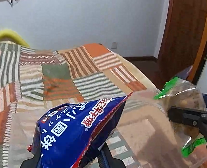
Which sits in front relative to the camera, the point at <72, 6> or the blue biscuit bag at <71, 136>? The blue biscuit bag at <71, 136>
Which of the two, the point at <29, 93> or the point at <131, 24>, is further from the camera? The point at <131, 24>
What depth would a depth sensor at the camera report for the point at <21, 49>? 66.5 centimeters
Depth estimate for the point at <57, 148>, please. 8.4 centimeters
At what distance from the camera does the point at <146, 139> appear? 24.9 centimeters
